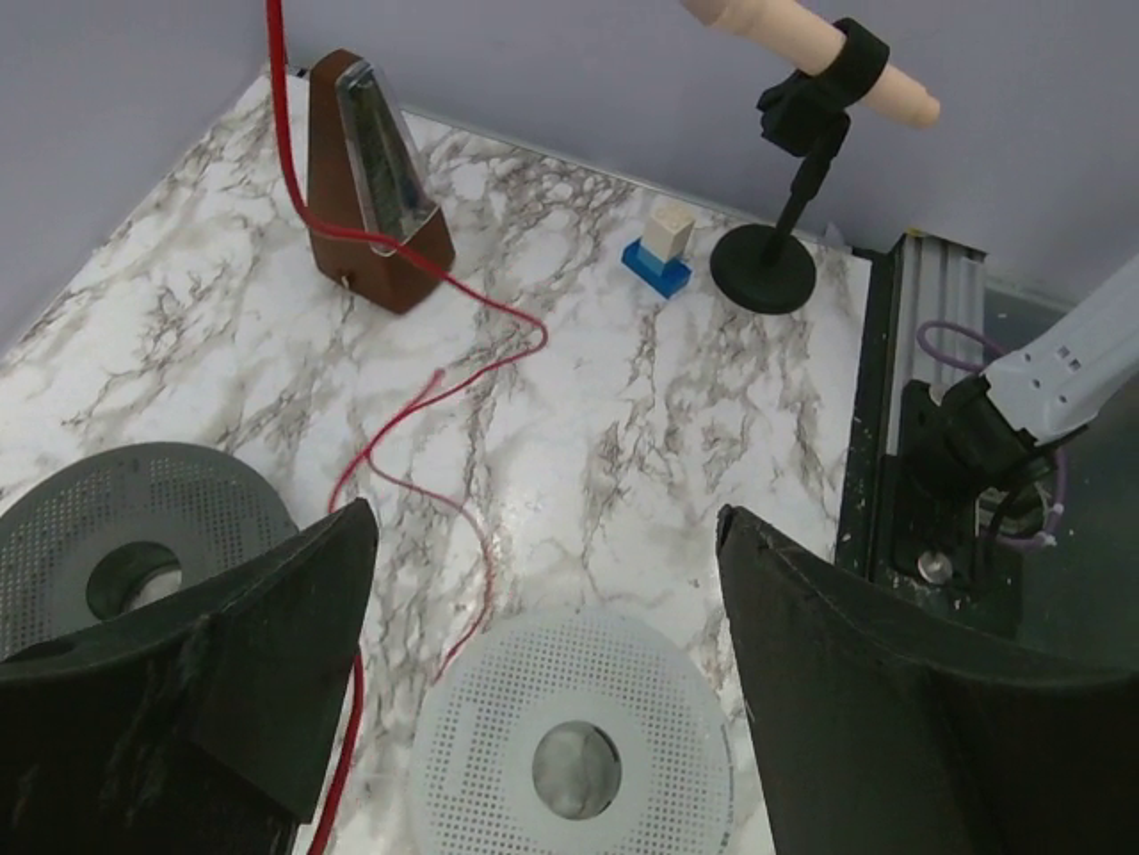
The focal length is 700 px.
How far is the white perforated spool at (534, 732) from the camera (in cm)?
43.6
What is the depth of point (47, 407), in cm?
55.5
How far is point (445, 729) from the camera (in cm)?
41.9
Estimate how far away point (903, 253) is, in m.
0.766
